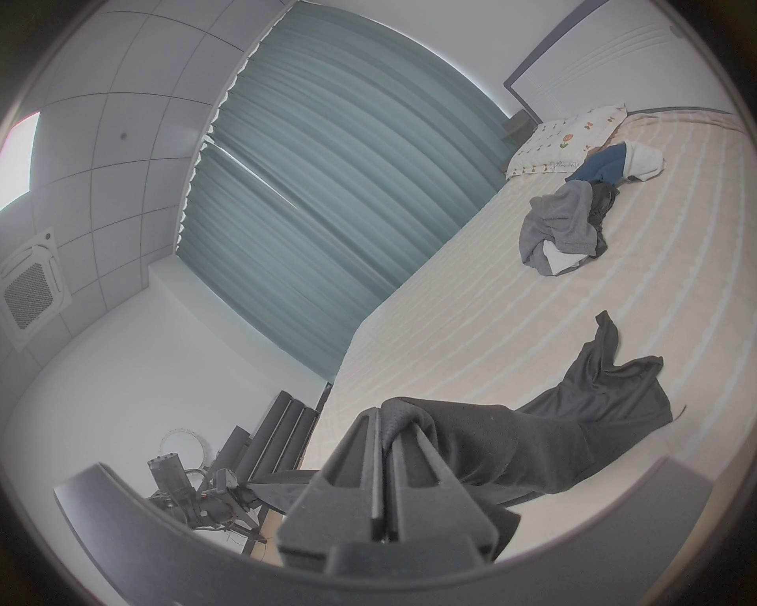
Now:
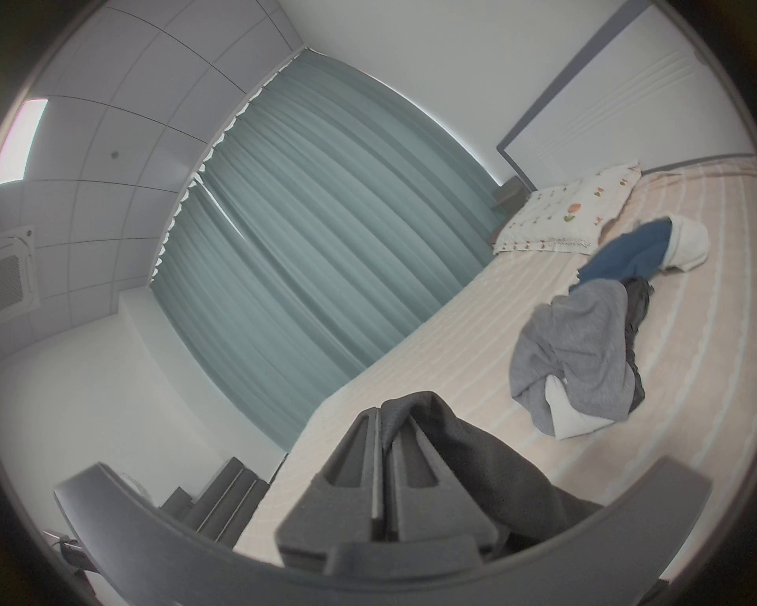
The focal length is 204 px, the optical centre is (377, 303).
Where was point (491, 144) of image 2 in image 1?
[499, 81]
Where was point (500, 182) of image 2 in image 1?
[509, 115]
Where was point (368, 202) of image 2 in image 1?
[387, 137]
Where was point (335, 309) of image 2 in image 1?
[364, 239]
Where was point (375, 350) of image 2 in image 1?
[402, 272]
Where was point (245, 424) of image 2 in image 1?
[287, 360]
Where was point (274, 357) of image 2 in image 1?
[310, 292]
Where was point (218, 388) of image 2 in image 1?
[258, 332]
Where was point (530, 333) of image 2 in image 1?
[530, 217]
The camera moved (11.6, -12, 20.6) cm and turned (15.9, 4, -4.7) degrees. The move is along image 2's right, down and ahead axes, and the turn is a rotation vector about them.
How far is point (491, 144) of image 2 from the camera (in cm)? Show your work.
Match in image 1: (499, 81)
Lens distortion: too large to triangulate
Estimated depth ≈ 93.0 cm
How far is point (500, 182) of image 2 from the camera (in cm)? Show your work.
Match in image 1: (509, 115)
Lens distortion: too large to triangulate
Estimated depth ≈ 117.0 cm
